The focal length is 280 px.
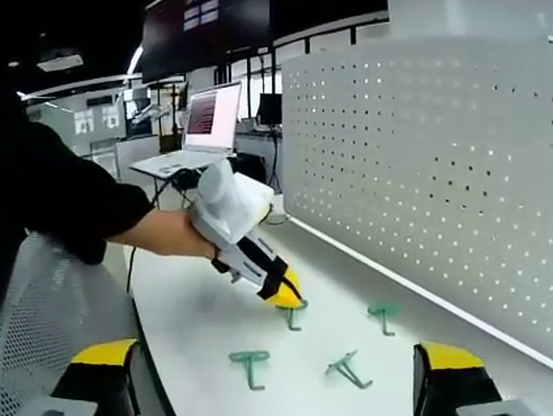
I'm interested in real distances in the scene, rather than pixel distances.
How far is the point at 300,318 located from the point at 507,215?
0.30 metres

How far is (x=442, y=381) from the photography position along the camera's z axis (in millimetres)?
65

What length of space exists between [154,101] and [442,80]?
193.88 inches

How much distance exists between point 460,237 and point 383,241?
140mm

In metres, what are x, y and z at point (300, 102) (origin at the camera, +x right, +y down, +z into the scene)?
(0.048, -0.215, 0.535)

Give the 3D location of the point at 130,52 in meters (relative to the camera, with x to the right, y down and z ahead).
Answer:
(-2.708, -2.920, 4.050)

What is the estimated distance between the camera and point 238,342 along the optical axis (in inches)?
11.90

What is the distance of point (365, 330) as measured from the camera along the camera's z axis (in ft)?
1.04

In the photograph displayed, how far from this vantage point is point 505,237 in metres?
0.25

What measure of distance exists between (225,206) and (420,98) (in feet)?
0.94

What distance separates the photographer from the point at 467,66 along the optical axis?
0.24 m

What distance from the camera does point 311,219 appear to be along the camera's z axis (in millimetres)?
584

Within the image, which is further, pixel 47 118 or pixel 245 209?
pixel 47 118

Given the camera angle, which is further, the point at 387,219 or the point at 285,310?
the point at 387,219

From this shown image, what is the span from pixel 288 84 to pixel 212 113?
449 millimetres

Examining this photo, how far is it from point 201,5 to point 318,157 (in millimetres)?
668

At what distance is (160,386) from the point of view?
0.23m

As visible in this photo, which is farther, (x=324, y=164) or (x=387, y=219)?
(x=324, y=164)

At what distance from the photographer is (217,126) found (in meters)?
0.90

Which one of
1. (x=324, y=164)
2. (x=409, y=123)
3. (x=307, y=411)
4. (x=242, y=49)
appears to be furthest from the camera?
(x=242, y=49)

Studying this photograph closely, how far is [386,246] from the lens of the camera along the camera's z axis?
1.385ft

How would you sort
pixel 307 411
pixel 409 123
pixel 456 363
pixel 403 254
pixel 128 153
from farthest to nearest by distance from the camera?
1. pixel 128 153
2. pixel 403 254
3. pixel 409 123
4. pixel 307 411
5. pixel 456 363

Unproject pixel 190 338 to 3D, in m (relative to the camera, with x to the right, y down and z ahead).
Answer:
(-0.107, 0.161, 0.304)
